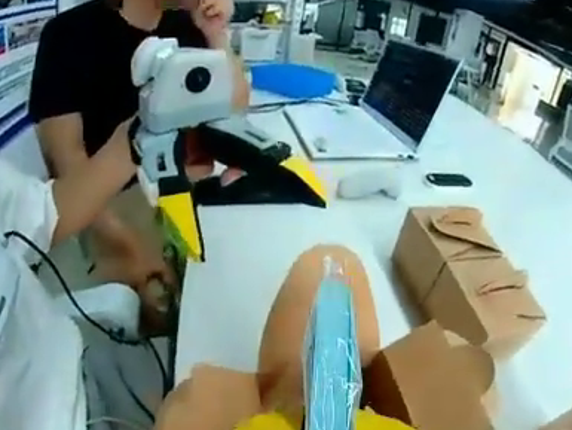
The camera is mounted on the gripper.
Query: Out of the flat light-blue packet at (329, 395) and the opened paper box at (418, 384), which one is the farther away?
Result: The opened paper box
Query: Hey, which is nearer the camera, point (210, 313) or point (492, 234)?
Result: Point (210, 313)
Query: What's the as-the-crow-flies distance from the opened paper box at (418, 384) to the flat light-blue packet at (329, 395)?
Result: 14.0 cm
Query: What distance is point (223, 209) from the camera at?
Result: 48.2 cm
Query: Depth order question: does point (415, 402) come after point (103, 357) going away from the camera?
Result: No
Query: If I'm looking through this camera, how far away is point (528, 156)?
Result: 87.4 cm
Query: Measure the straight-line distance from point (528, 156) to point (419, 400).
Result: 111.0 cm
